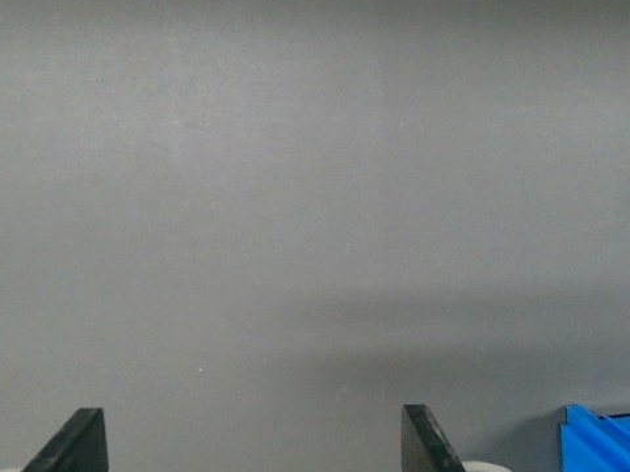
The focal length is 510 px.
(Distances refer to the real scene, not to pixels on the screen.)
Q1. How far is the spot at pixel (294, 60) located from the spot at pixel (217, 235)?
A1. Roughly 0.196 m.

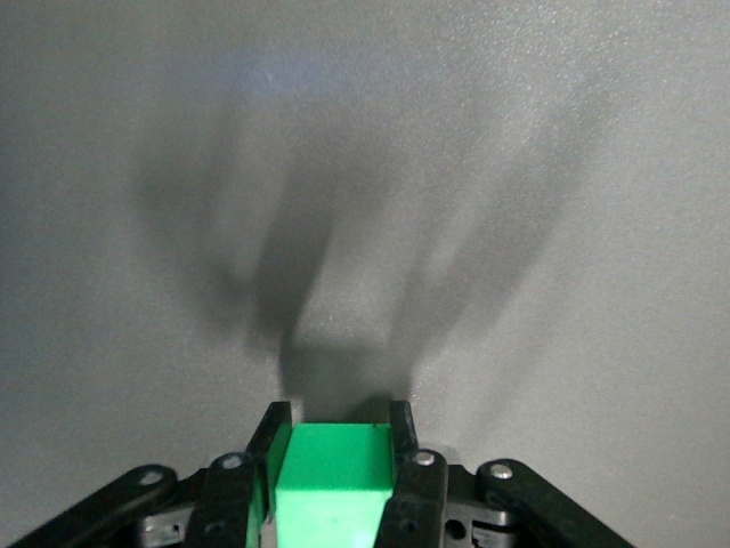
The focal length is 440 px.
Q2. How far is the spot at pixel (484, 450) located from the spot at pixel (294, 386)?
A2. Roughly 0.078 m.

